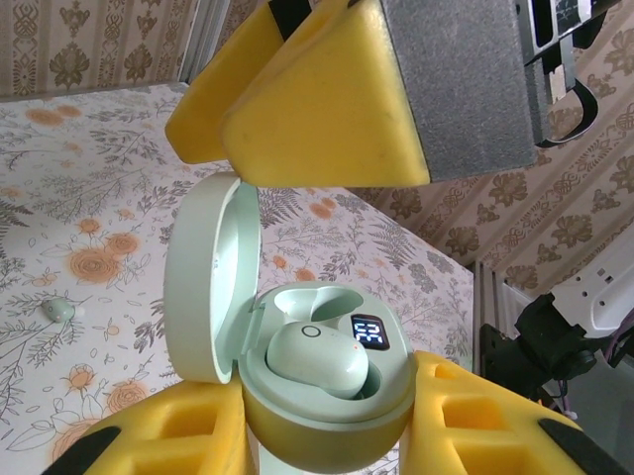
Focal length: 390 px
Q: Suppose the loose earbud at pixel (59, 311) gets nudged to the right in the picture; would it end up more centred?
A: yes
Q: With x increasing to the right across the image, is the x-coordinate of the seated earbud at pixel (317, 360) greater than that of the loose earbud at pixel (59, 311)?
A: yes
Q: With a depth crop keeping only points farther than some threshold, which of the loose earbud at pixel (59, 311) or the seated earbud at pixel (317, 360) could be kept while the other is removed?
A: the loose earbud
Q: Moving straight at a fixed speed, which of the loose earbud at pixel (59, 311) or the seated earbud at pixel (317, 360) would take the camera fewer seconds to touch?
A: the seated earbud
